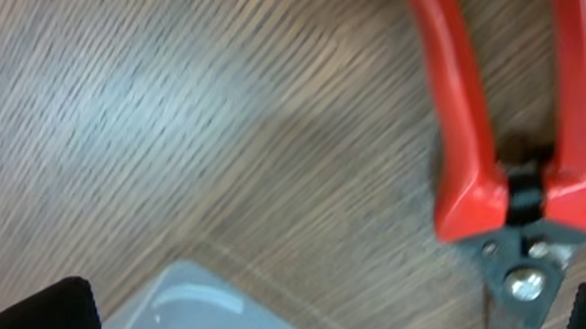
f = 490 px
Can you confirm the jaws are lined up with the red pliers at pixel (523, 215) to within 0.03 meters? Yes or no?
No
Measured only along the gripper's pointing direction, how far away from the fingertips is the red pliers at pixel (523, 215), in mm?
Roughly 51 millimeters
